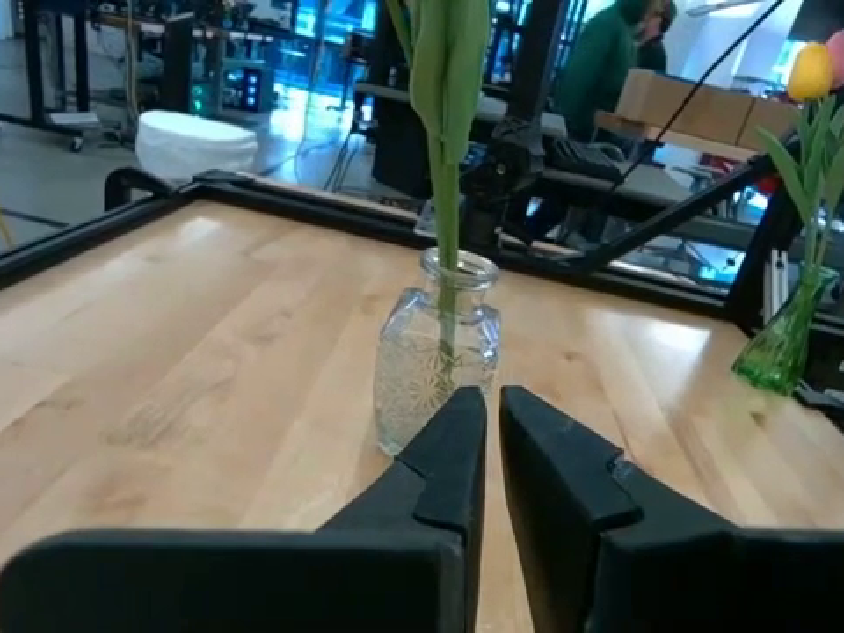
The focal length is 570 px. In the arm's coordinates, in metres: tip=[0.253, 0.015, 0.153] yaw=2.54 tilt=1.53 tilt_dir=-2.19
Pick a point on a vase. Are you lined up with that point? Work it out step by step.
Vase: at (428, 366)
Where the gripper would land if it went straight down: below the picture
Error right in the picture ≈ 0.002 m
Error up in the picture ≈ 0.194 m
Picture right, in the arm's axes = (cos(yaw), sin(yaw)) = (cos(2.54), sin(2.54)) = (-0.824, 0.566)
Picture up, in the arm's axes = (-sin(yaw), cos(yaw)) = (-0.566, -0.824)
Move = error right × picture right + error up × picture up = 0.002 × (-0.824, 0.566) + 0.194 × (-0.566, -0.824) = (-0.111, -0.159) m
Goal = tip + move = (0.253, 0.015) + (-0.111, -0.159) = (0.142, -0.144) m
Distance to move = √((-0.111)² + (-0.159)²) = 0.194 m
Lined up (within 0.02 m)? 0.194 ≥ 0.02, so no
